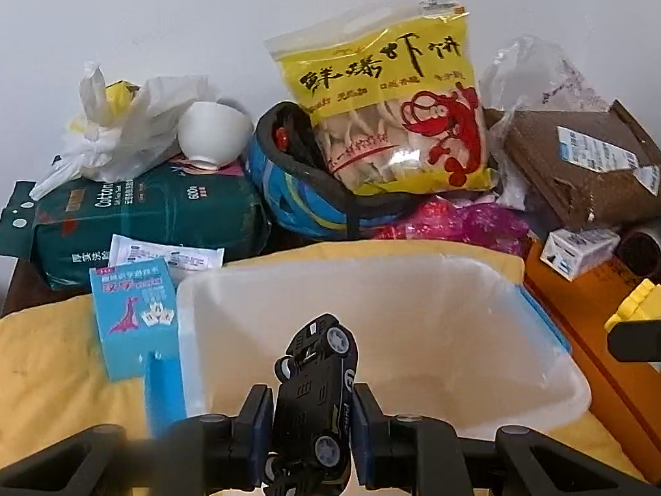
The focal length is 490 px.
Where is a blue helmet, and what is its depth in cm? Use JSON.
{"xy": [302, 190], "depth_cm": 55.8}
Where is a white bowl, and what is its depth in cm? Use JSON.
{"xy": [215, 131], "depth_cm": 55.6}
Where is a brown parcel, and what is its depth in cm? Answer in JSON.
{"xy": [596, 164], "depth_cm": 53.0}
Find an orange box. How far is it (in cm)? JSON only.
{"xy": [624, 400], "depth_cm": 42.5}
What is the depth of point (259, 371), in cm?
42.6
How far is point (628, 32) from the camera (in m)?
0.66
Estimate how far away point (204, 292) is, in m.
0.36
